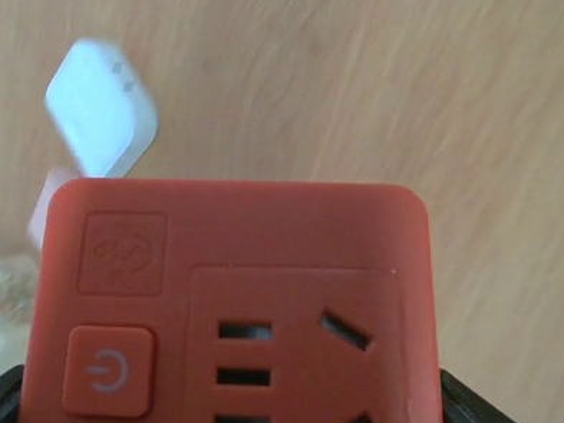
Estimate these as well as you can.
Prompt: Tell me the distance from the viewpoint to pixel (19, 91). I need it in inches. Round it. Leave out the unit.
Response: 13

Prompt: Need to know the nearer one: pixel (160, 88) or pixel (550, 148).
Response: pixel (550, 148)

Prompt: Range to pixel (536, 40), in inches? Round it. Leave out the unit.
Response: 7

Prompt: What depth does the camera see pixel (307, 10) at, in inches? Round it. Leave out the unit.
Response: 9

Prompt: From where this photo was taken, how far away is pixel (88, 337), in inches? Round it. Leave out the unit.
Response: 3

Prompt: Give me the range from the camera to pixel (544, 416). I need it in inches. Round it. Leave out the unit.
Response: 8

